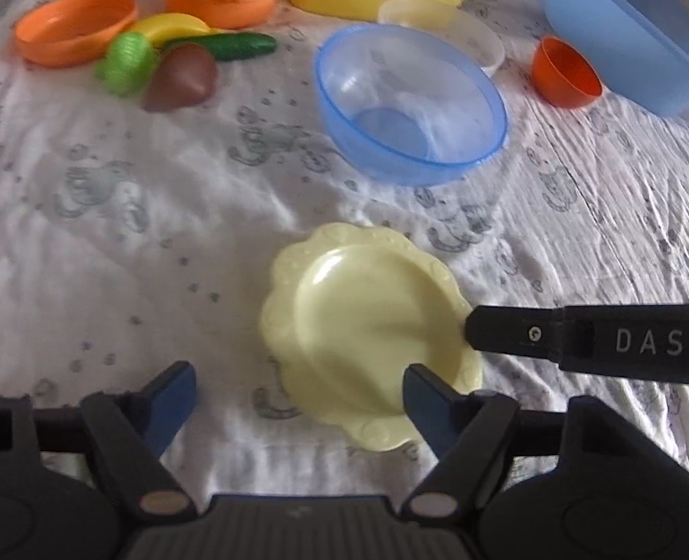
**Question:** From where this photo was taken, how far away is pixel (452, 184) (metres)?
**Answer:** The depth is 0.250m.

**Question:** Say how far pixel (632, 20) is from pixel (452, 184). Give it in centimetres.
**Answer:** 25.5cm or so.

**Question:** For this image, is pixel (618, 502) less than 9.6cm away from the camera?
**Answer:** yes

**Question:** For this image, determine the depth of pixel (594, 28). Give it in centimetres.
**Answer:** About 34.1cm from the camera.

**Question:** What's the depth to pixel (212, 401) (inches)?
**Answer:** 6.4in, roughly.

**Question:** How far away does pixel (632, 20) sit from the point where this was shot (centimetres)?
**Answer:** Looks like 28.8cm.

